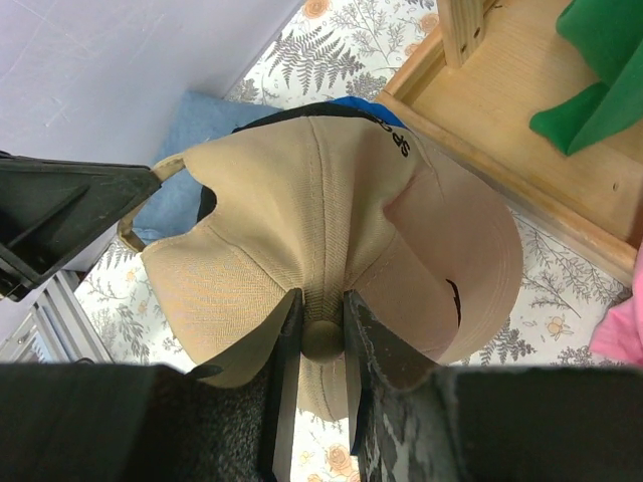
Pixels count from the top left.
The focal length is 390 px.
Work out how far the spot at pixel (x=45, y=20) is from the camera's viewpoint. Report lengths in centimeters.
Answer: 42.9cm
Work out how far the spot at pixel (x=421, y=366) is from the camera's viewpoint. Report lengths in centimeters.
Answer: 7.8cm
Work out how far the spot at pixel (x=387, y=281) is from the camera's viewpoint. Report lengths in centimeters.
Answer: 16.1cm
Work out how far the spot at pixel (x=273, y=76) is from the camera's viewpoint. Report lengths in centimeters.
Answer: 56.3cm
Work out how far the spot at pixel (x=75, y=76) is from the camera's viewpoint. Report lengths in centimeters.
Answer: 48.4cm
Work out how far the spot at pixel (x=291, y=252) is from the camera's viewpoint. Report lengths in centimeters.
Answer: 15.4cm
